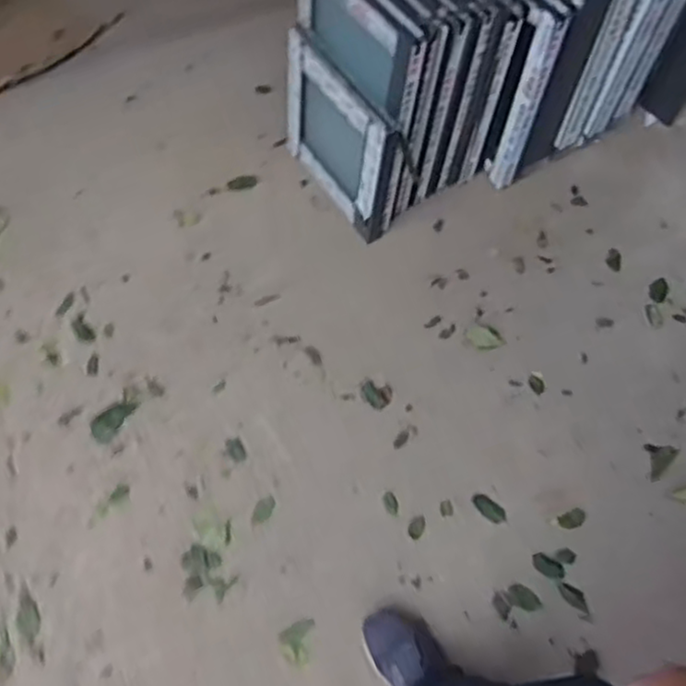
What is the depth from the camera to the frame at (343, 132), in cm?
168.0
